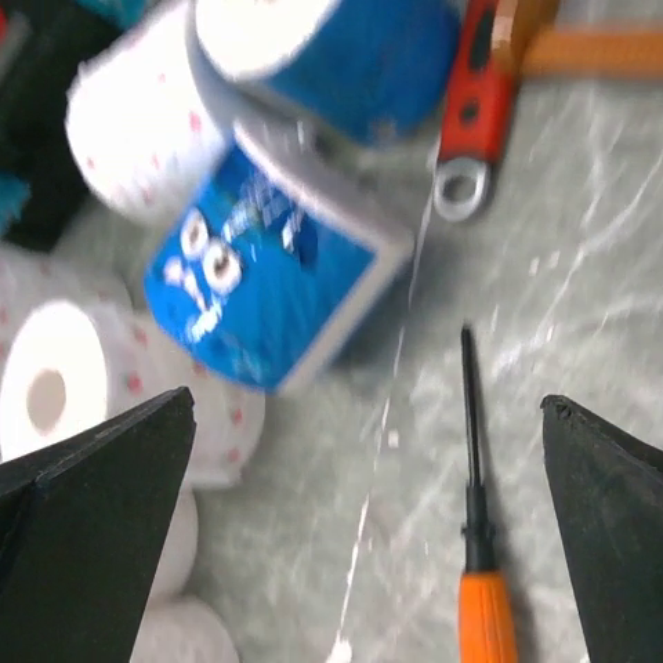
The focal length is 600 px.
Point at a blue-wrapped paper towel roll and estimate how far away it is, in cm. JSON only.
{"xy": [348, 58], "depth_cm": 28.9}
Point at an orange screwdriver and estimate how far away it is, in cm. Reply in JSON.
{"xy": [475, 604], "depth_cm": 27.6}
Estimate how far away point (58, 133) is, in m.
0.454
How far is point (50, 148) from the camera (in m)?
0.460
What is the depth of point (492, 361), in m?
0.310
